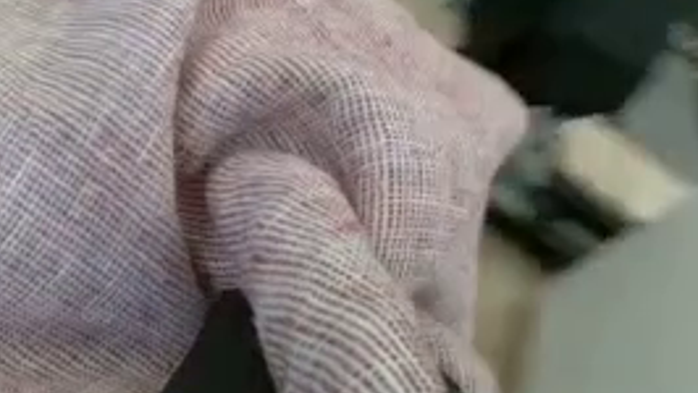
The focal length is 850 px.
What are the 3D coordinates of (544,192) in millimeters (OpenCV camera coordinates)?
(125, -3, 599)

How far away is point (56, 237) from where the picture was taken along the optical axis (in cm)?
10.6

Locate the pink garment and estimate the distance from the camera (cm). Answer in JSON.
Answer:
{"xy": [334, 279], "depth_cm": 9.0}

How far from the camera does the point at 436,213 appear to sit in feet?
0.36

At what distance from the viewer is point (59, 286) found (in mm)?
106

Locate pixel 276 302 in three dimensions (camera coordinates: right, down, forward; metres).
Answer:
(-0.008, 0.011, 0.089)

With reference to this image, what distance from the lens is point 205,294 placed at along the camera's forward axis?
109 mm

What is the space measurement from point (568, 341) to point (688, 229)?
8.7 centimetres

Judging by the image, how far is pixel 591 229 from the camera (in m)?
0.61

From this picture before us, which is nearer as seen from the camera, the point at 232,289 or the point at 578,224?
the point at 232,289

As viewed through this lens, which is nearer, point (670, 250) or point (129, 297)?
point (129, 297)

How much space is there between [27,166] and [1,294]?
17 mm

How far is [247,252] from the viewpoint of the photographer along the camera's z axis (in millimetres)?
98

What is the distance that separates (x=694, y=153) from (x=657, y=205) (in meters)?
2.41

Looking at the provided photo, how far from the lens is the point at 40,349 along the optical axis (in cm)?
10.8

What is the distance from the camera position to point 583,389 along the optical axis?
473 mm

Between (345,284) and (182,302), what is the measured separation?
0.099ft
